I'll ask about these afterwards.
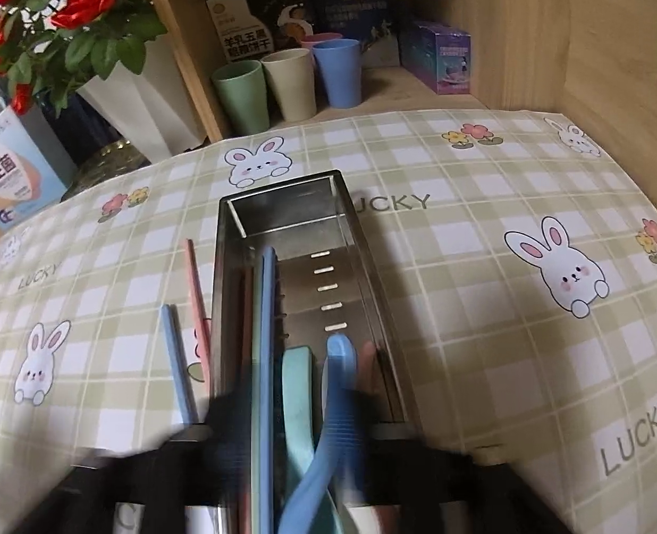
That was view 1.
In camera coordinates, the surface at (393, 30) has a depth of 536mm.
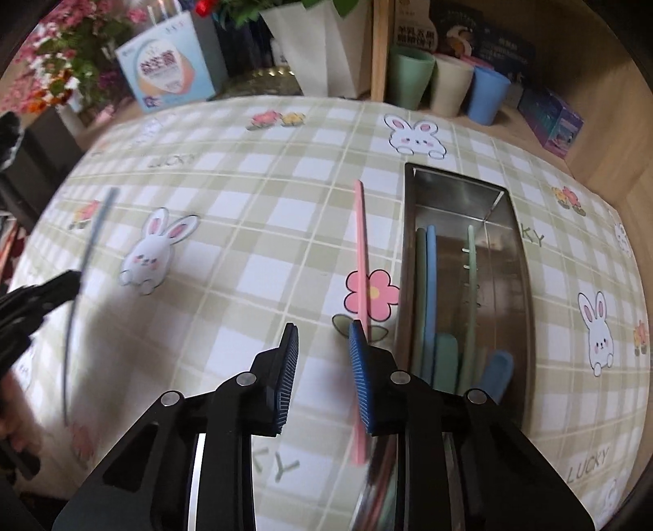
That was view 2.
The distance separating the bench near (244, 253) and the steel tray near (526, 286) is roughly 210mm.
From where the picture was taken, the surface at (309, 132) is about 271mm away.
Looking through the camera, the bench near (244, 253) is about 195mm away.
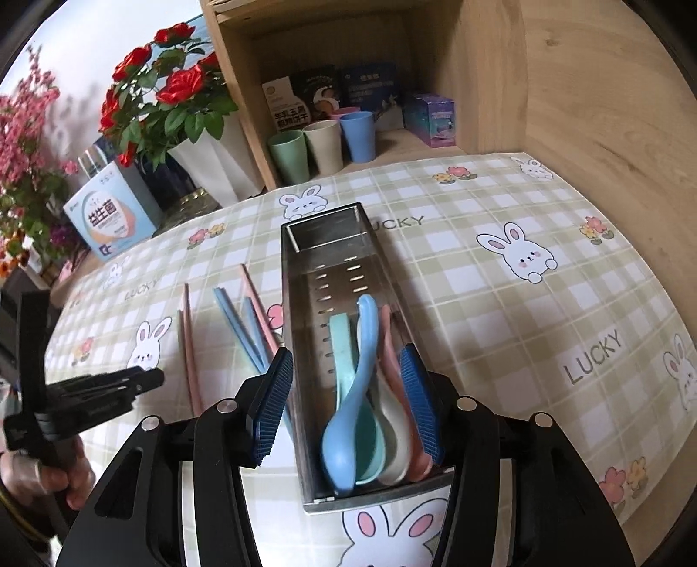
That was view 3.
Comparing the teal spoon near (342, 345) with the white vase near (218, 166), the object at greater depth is the white vase.
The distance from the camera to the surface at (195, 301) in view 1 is 231mm.
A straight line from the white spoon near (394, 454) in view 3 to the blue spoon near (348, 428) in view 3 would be 34mm long.
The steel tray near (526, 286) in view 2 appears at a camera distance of 127mm.
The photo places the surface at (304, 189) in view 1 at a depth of 251mm.
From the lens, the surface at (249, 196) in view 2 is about 224mm away.
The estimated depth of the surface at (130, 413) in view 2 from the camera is 135mm.
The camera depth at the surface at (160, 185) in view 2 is 250mm.
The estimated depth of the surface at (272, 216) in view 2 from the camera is 211mm.
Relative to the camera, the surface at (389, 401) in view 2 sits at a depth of 71mm.
